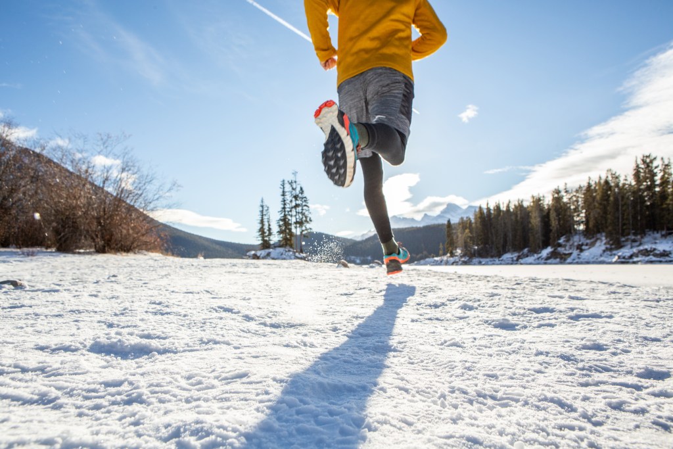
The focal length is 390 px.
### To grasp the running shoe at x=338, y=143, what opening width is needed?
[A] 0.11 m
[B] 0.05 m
A

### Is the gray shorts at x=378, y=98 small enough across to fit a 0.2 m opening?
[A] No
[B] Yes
A

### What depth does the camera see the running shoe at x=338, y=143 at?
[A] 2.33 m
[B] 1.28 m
B

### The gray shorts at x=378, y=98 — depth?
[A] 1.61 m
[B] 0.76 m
A

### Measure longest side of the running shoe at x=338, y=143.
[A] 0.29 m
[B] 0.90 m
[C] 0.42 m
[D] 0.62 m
A

